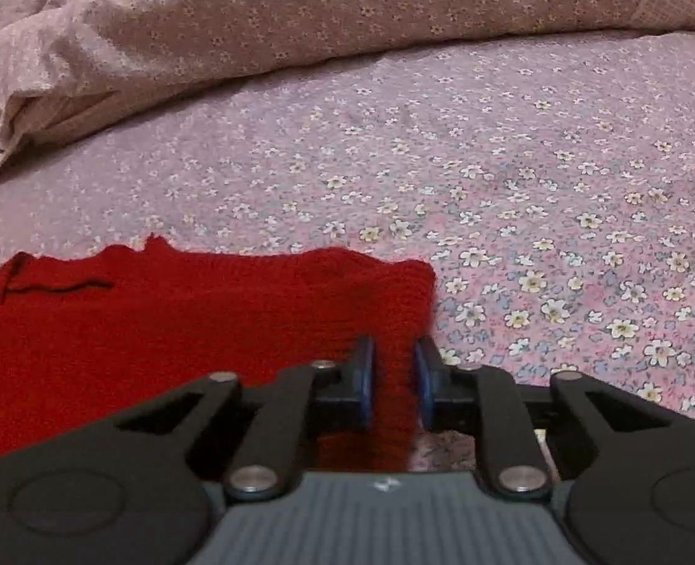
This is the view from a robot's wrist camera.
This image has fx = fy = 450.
Between the surface at 73,379 and the surface at 362,205, the more distant from the lens is the surface at 362,205.
Between the red garment near 167,349 and the surface at 101,389, the distance is 1.3 inches.
The depth of the red garment near 167,349 is 6.7 inches.
Weighing the surface at 290,207 against the surface at 582,240 for camera distance, the nearer is the surface at 582,240.
From the surface at 362,205 to the surface at 191,21 it is 12.1 inches.
The surface at 359,98 has a depth from the camera of 13.9 inches.
From where the picture was taken, the surface at 191,21 is about 15.4 inches away.
